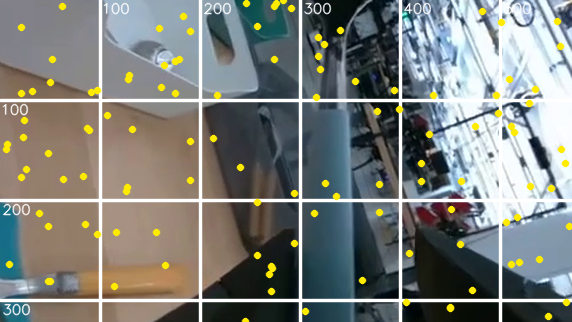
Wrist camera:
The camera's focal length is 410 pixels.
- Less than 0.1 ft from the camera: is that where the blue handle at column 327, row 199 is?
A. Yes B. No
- B
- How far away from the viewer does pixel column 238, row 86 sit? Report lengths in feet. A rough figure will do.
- 1 ft.
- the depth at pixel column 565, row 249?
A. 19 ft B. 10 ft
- B
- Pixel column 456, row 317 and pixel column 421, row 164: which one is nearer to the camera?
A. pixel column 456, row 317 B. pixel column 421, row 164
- A
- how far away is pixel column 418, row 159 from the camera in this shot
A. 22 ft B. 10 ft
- B
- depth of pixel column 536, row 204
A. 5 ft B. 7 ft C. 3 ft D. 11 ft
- D
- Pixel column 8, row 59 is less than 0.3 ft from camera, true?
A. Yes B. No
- B
